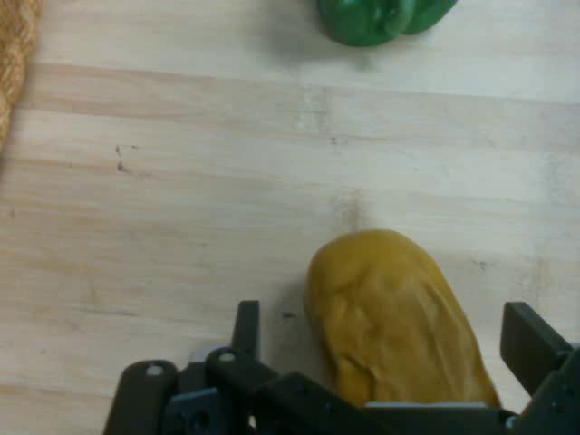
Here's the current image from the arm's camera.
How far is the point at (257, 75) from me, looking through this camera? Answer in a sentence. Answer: The range from the camera to the point at (257, 75) is 24.7 centimetres.
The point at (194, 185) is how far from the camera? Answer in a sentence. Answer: The point at (194, 185) is at a depth of 23.4 centimetres.
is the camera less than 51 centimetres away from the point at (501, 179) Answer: yes
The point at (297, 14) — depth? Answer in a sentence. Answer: The distance between the lens and the point at (297, 14) is 25.4 centimetres.
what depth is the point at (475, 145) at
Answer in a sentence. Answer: From where the picture was taken, the point at (475, 145) is about 23.7 centimetres away.
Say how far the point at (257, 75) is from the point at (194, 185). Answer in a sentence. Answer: As the crow flies, the point at (257, 75) to the point at (194, 185) is 5.8 centimetres.
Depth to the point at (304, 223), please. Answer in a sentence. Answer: The point at (304, 223) sits 22.9 centimetres from the camera.
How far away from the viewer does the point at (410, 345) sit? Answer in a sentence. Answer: The camera is separated from the point at (410, 345) by 16.5 centimetres.
